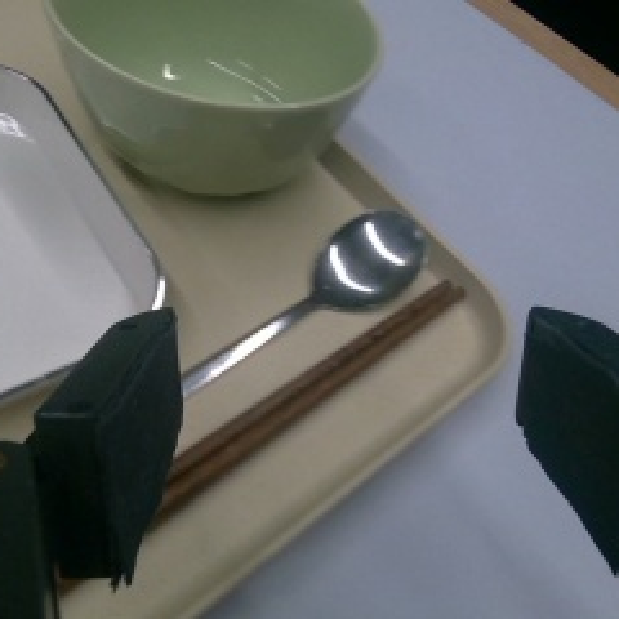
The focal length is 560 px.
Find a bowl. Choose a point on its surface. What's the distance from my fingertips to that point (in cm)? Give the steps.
Where the fingertips would meet: pixel (345, 342), depth ≈ 11.2 cm
Bowl: pixel (215, 81), depth ≈ 27.4 cm
Forward = object depth - fingertip depth = 27.4 - 11.2 = 16.2 cm
Right of the fingertips ≈ -5.1 cm
Down from the fingertips ≈ -11.8 cm
Total distance = √(forward² + right² + down²) = √(16.2² + (-5.1)² + (-11.8)²) = 20.7 cm
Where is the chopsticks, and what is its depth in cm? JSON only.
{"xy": [323, 375], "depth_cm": 19.0}
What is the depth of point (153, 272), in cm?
19.8
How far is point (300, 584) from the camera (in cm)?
15.9
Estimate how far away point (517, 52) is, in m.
0.386
